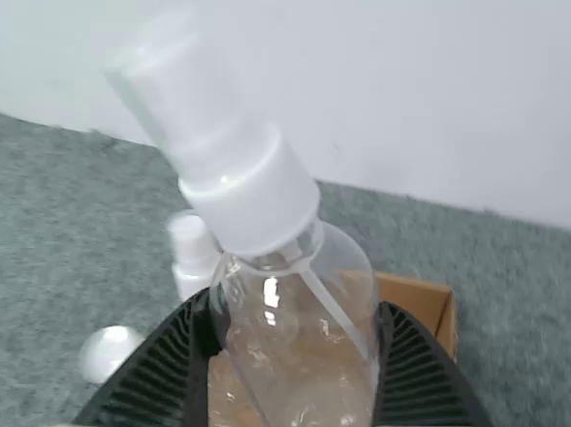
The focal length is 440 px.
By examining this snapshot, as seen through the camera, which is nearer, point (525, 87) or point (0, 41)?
point (525, 87)

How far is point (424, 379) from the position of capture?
0.294ft

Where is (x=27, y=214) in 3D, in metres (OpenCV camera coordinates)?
(-0.243, 0.001, 0.423)

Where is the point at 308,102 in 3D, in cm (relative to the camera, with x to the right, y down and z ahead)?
(2.1, -9.9, 38.9)

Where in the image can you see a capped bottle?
(262, 207)

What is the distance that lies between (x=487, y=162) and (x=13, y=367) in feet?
1.279

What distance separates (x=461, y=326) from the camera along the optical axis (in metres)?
0.300

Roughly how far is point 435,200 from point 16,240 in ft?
1.245

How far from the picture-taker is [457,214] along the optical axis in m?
0.380

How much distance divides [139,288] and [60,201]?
14.9cm

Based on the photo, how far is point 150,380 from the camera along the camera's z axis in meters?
0.091

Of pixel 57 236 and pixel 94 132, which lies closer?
pixel 57 236

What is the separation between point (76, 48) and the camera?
447 millimetres

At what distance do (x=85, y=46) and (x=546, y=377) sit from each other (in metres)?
0.481

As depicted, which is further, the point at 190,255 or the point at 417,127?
the point at 417,127

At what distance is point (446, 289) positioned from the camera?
0.275m

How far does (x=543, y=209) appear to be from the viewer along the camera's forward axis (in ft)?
1.217

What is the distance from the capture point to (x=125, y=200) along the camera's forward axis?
0.430 meters
